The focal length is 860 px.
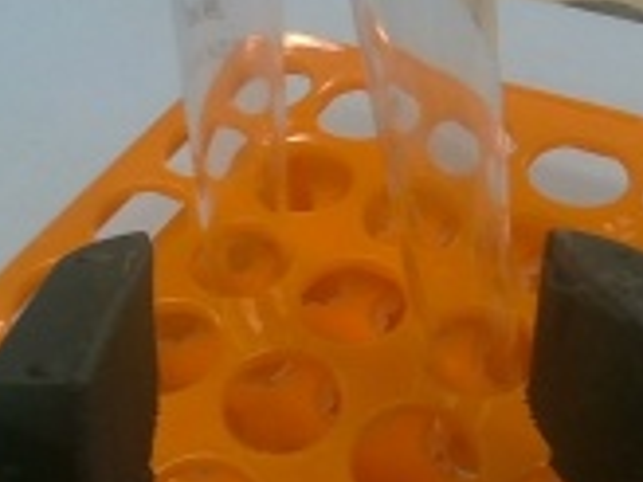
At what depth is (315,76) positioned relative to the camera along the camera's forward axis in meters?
0.190

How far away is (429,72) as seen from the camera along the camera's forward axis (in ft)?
0.328

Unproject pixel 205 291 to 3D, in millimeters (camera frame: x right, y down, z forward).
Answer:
(-20, 9, 147)

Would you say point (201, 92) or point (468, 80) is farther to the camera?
point (201, 92)

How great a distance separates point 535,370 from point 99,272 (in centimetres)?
5.1

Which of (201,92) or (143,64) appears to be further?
(143,64)

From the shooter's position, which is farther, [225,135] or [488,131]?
[225,135]

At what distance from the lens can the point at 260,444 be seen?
0.127m

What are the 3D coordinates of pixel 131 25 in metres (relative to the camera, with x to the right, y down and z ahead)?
(-0.067, -0.075, 0.303)

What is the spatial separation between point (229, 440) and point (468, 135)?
56 millimetres

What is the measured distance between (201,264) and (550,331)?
0.243 ft

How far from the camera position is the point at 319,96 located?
18.6 cm

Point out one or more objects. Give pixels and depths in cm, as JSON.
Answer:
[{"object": "orange rack", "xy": [319, 429], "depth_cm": 12.8}]

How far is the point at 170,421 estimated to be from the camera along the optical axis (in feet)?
0.423

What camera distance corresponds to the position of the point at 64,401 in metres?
0.071

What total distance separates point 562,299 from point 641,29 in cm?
20.9

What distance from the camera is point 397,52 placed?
0.326ft

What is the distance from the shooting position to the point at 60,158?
25.5 cm
